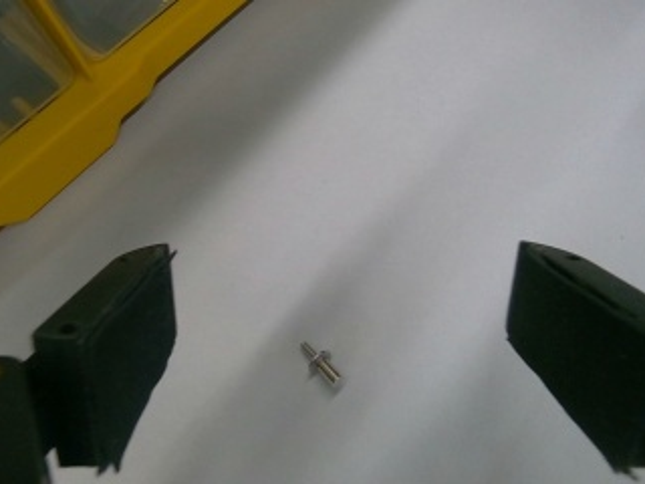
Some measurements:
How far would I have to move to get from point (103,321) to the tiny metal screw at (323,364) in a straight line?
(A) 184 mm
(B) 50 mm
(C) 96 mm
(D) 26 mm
C
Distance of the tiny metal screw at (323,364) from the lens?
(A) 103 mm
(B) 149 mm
B
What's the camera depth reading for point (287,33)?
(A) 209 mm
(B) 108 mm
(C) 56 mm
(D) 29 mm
A
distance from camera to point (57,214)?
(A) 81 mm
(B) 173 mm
B
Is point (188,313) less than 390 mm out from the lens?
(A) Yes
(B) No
A
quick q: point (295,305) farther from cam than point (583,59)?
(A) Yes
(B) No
B
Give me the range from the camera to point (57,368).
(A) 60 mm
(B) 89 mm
A
